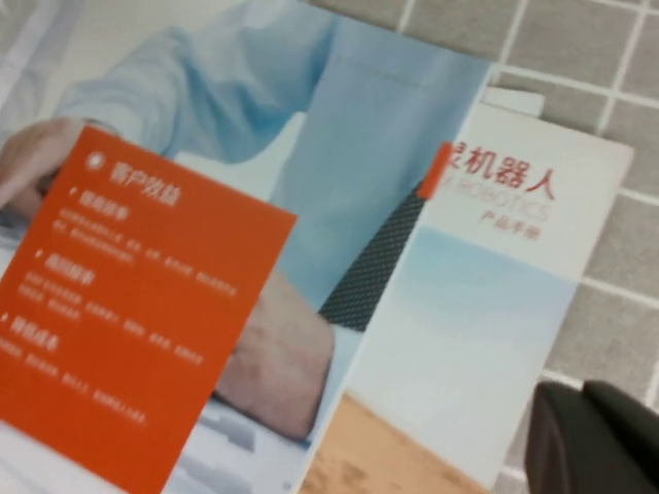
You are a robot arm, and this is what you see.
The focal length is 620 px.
Which has more distance from the camera: the spot at <22, 16> or the spot at <543, 44>?
I think the spot at <22, 16>.

distance from camera to the spot at <530, 241>?
Depth: 10.0 inches.

Estimate how far the spot at <530, 241> lies from the spot at <367, 373> in the physical scene.
It comes to 3.4 inches.

Depth reading at the spot at <367, 373>?
The spot at <367, 373> sits about 9.9 inches away.

What's the as-the-crow-flies distance from the spot at <323, 286> to the spot at <543, 44>?
Around 5.5 inches.

